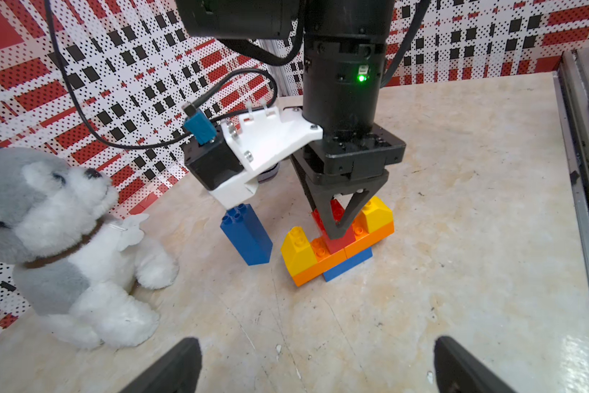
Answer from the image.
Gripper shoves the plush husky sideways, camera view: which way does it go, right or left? Left.
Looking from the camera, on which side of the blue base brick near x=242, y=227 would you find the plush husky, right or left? Left.
